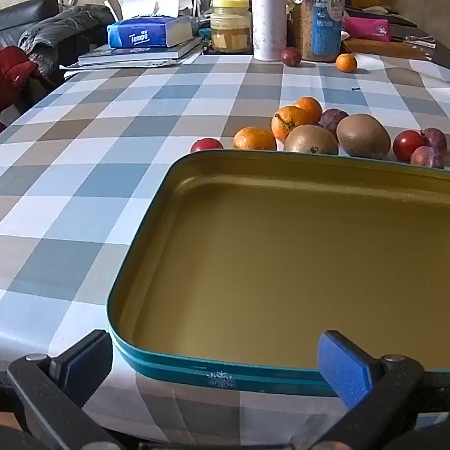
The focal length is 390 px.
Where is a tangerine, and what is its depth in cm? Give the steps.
Pixel: (251, 138)
Edge pixels: (233, 137), (275, 139)
Apparent size = √((275 − 233)² + (139 − 137)²) = 42 px
True size ≈ 4.1 cm
Depth = focal length × true size ÷ apparent size = 390 × 4.1 ÷ 42 = 38.1 cm
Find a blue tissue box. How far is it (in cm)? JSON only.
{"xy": [151, 31], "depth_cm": 72.0}
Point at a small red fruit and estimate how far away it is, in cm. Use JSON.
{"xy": [409, 140], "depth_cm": 37.0}
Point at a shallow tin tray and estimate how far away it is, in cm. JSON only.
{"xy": [254, 251], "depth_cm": 29.4}
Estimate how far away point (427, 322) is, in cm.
23.4
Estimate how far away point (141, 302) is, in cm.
26.0
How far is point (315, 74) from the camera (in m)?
0.615
